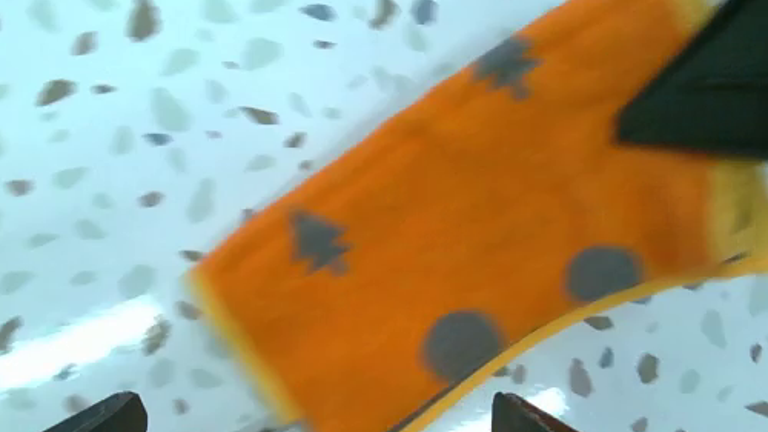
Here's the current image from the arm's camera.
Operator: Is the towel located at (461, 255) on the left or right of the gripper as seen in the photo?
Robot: right
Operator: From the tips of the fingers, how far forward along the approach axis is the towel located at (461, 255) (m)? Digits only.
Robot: 0.130
